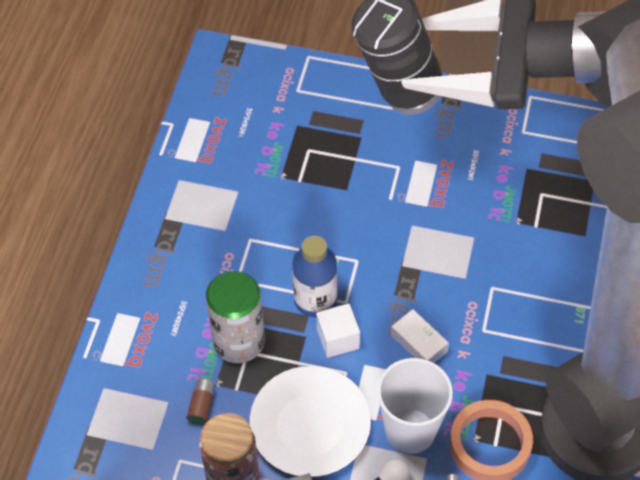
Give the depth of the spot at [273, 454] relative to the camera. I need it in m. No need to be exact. roughly 1.6 m
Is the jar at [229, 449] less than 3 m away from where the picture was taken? yep
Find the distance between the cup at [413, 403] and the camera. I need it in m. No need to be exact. roughly 1.7 m
